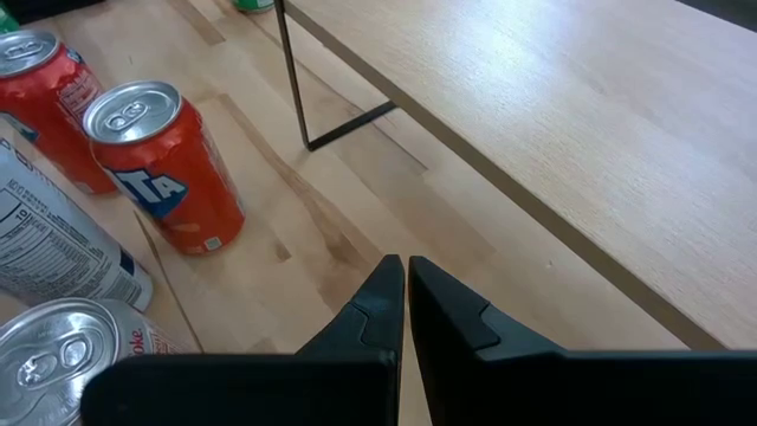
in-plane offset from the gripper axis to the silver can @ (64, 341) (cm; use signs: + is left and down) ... [13.0, 4.3]
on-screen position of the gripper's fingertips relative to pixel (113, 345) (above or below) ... above
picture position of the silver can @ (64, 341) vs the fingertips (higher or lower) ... lower
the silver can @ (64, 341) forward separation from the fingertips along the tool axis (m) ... 0.023
